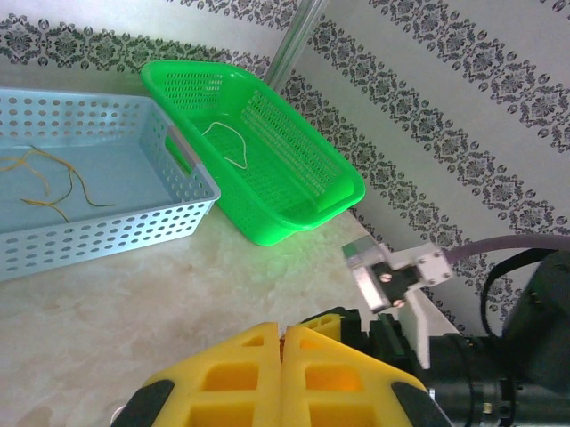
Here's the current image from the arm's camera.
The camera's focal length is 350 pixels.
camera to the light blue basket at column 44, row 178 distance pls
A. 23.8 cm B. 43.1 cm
B
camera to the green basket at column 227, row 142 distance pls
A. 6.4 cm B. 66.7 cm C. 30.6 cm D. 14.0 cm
B
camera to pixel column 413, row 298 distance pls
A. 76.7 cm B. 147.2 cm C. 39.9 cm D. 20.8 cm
D
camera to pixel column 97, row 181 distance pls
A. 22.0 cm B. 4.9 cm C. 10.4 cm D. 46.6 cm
D
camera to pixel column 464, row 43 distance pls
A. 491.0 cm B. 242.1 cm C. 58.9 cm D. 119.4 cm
C
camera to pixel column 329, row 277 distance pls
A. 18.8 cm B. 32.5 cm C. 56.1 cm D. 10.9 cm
C
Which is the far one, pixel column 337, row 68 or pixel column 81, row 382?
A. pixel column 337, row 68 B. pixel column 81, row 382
A
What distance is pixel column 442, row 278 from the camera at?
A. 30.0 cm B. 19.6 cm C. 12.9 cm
B
